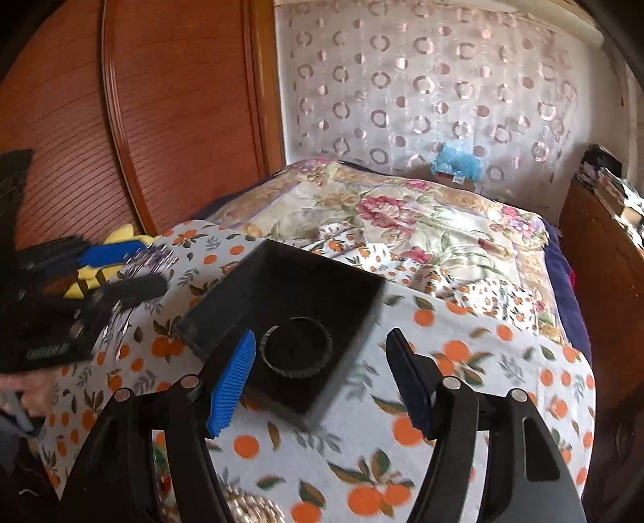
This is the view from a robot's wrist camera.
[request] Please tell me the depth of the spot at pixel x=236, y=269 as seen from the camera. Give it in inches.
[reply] About 8.7 inches.
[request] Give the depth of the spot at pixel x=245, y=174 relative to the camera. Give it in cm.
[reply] About 116.3 centimeters.
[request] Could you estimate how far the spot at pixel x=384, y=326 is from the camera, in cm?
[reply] About 22.9 centimeters.
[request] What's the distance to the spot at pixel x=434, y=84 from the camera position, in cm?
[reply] About 124.1 centimeters.
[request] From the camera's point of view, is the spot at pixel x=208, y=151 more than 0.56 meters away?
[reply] Yep.
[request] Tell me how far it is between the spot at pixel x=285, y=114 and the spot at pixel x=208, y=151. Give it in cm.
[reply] About 136.3 centimeters.
